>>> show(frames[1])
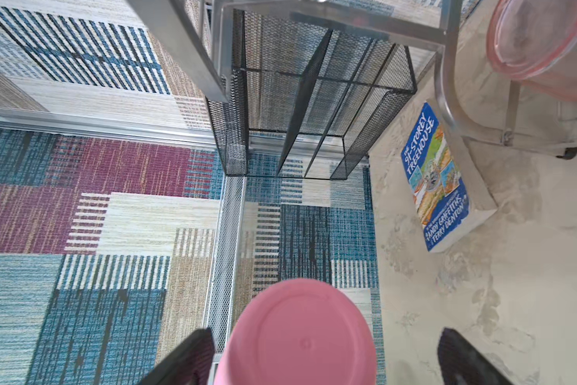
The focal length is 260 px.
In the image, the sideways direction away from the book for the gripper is left.
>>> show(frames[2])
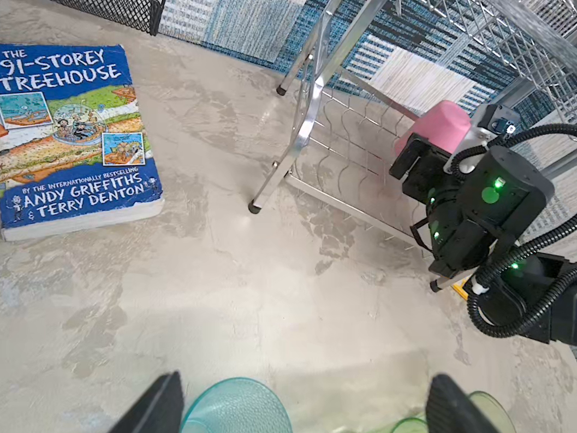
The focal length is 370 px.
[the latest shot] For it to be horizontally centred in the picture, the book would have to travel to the right.
